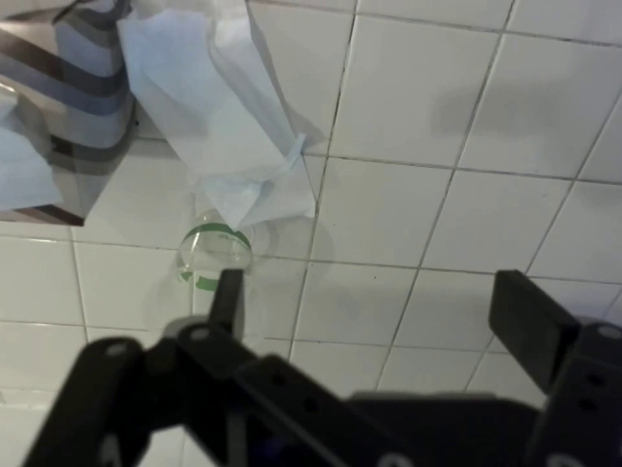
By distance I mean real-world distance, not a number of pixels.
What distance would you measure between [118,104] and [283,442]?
0.267 metres

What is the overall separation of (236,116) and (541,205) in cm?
28.2

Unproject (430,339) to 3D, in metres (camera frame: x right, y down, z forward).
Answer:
(0.130, 0.116, 0.531)

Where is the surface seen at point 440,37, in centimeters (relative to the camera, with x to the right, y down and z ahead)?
(9.4, -14.2, 35.3)

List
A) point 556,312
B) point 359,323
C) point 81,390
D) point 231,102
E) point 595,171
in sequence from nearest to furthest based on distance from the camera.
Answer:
point 81,390
point 556,312
point 231,102
point 595,171
point 359,323

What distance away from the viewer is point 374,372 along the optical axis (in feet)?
1.832

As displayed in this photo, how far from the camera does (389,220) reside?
1.444 feet

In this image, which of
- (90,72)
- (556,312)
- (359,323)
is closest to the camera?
(556,312)

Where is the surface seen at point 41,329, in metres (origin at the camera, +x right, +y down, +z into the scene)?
(-0.285, 0.102, 0.487)

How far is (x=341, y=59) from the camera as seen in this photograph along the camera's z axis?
0.355 metres

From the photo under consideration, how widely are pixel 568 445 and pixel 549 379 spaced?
6.2 centimetres

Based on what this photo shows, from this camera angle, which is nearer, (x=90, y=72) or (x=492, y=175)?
(x=90, y=72)

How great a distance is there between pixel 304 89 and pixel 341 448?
0.326m

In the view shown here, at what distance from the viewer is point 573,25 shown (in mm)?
357

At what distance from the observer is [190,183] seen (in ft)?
1.322

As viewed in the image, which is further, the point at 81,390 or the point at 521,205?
the point at 521,205

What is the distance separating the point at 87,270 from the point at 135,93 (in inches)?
7.83

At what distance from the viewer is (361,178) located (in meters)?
0.411

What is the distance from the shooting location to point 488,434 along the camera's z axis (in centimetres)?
8.9

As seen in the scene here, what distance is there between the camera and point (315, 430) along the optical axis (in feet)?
0.259

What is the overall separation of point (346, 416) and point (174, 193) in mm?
356

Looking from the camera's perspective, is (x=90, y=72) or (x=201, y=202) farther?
(x=201, y=202)

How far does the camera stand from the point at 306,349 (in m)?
0.528
